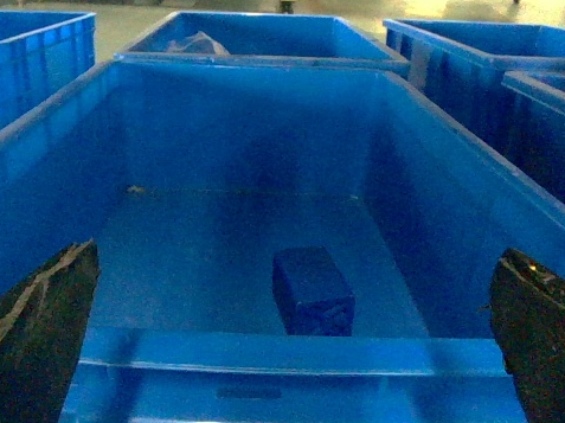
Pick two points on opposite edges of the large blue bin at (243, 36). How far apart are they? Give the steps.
True span ≈ 35.1 cm
Endpoints: (149, 30), (388, 47)
Apparent span = √((388 - 149)² + (47 - 30)²) = 240 px
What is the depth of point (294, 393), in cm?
15.9
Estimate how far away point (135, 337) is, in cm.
15.5
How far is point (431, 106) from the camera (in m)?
0.399
